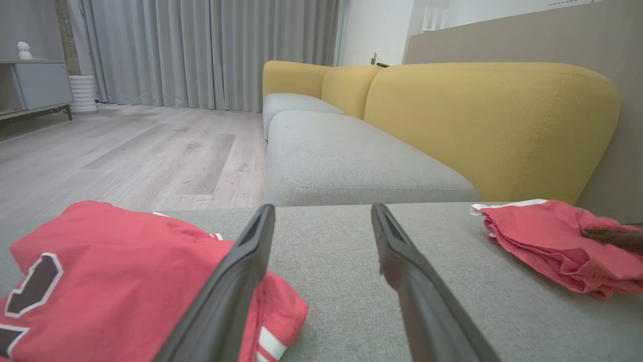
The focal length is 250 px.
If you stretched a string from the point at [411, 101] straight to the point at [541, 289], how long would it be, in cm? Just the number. 101.0
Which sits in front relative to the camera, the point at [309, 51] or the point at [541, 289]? point at [541, 289]
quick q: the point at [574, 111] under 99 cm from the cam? yes
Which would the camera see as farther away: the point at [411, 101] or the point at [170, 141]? point at [170, 141]
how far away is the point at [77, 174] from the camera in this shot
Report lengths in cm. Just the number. 118.9
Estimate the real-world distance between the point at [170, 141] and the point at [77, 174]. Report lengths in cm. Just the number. 71.8
